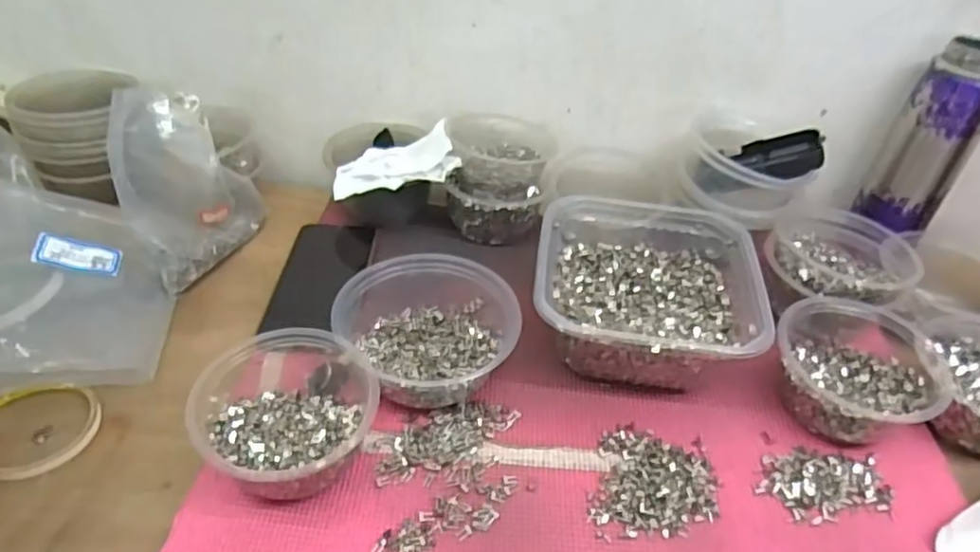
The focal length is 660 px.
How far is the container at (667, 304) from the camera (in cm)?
54.6
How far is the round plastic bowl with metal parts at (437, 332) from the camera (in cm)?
51.7
